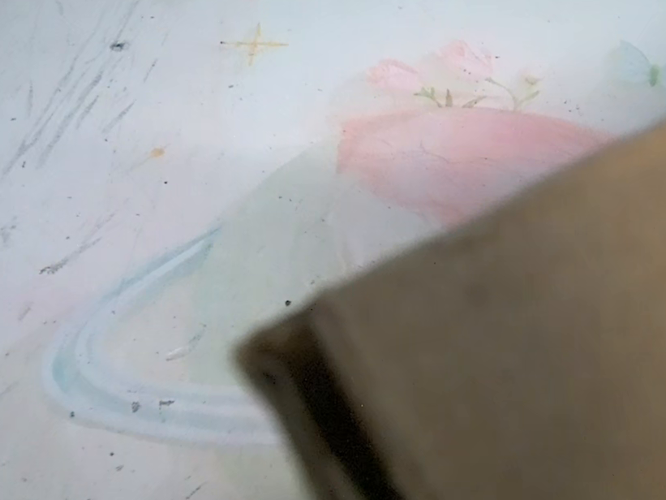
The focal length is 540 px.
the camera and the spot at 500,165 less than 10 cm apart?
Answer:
No
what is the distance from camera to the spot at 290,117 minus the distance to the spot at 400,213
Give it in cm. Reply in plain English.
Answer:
Subtracting the depth of the spot at 400,213 from that of the spot at 290,117 gives 4 cm.
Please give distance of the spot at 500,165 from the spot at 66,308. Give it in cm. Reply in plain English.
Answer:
From the spot at 500,165 to the spot at 66,308 it is 17 cm.
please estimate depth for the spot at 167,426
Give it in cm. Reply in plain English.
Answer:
The spot at 167,426 has a depth from the camera of 19 cm.
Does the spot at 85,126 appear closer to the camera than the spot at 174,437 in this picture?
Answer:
No
